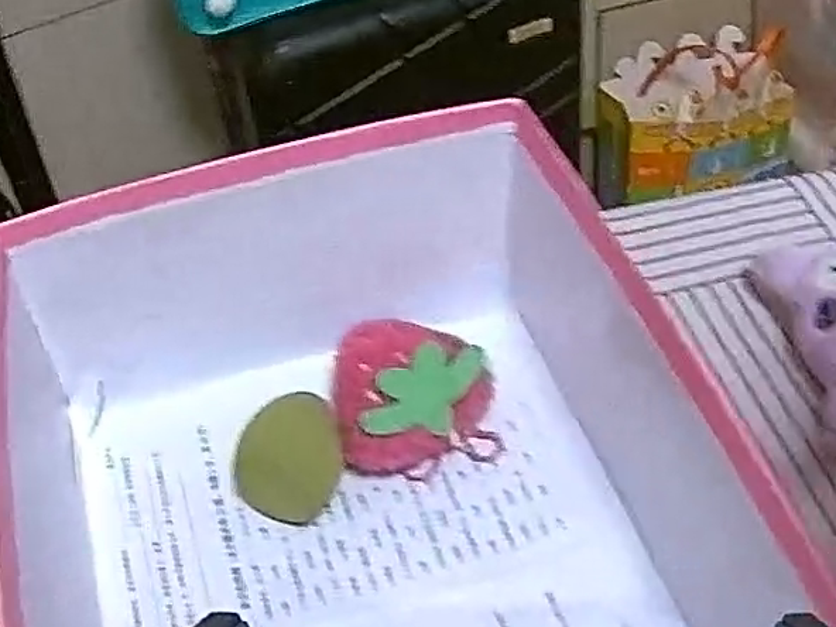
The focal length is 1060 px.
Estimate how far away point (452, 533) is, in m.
0.386
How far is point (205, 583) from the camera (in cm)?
37.1
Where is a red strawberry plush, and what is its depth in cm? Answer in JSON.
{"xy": [413, 398], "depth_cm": 38.4}
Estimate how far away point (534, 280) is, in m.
0.415
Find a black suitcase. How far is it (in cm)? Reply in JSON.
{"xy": [405, 45], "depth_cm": 91.7}
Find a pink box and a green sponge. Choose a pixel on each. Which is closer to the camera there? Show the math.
Pink box: pixel (751, 476), depth ≈ 27.9 cm
Green sponge: pixel (288, 458), depth ≈ 37.5 cm
Depths: 27.9 < 37.5
Closer: pink box
